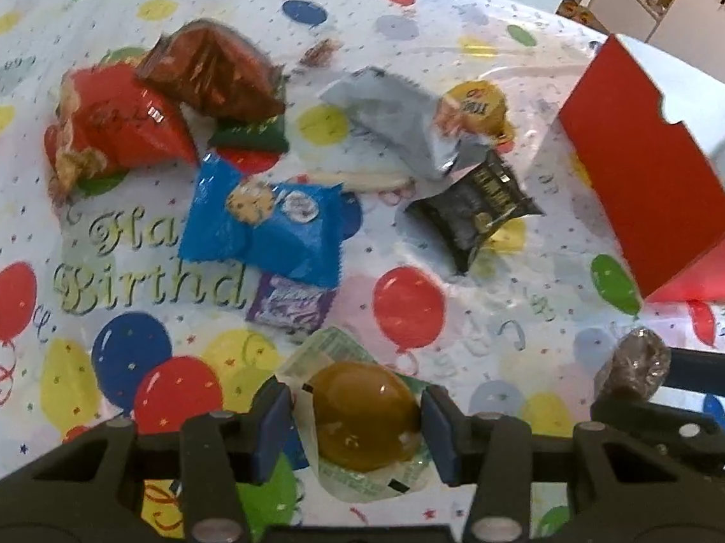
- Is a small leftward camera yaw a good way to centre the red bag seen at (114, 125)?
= yes
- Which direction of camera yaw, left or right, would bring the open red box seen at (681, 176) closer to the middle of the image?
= right
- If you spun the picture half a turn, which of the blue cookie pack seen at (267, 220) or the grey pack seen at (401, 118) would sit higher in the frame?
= the blue cookie pack
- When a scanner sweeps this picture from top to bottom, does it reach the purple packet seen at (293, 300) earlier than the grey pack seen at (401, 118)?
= no
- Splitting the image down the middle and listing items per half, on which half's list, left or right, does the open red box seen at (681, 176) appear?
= right
